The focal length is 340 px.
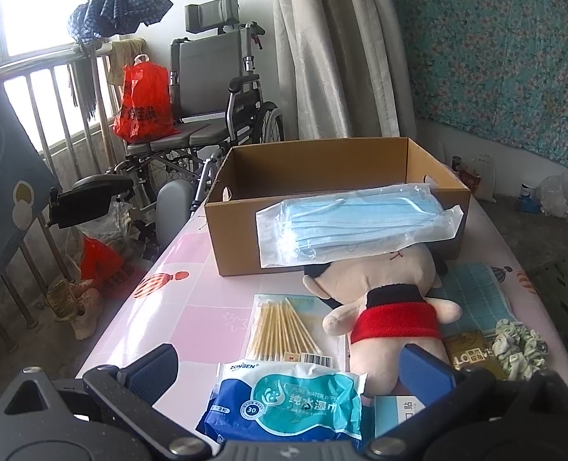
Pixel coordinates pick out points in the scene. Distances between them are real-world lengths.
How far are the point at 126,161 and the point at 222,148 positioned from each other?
547 mm

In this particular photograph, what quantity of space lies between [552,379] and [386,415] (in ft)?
0.798

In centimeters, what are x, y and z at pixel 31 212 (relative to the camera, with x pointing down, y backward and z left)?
(-12.4, -134.7, 125.5)

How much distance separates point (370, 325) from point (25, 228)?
5.461ft

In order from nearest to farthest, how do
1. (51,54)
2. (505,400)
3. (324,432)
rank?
(505,400), (324,432), (51,54)

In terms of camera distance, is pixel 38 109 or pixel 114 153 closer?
pixel 38 109

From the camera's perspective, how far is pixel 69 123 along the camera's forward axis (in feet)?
5.835

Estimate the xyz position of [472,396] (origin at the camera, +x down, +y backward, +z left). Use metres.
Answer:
(0.041, -0.069, -0.048)

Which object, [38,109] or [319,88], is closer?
[319,88]

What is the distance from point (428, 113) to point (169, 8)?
1516mm

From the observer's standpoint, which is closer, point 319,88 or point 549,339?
point 549,339

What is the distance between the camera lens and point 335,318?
336 millimetres

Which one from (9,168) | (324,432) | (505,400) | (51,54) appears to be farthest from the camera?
(51,54)

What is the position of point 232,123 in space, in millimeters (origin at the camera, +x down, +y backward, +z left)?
(-453, -1372, 215)

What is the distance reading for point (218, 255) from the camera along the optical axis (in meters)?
0.486

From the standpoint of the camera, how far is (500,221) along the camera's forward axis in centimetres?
146.3

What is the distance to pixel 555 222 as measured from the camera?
1.383 meters

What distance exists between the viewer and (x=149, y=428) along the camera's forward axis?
59 mm

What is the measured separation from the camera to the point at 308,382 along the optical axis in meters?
0.287

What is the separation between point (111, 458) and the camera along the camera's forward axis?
0.045m

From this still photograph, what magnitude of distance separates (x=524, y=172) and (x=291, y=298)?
71.25 inches

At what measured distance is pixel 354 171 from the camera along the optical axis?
28.67 inches

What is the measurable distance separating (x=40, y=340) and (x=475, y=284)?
160.7cm
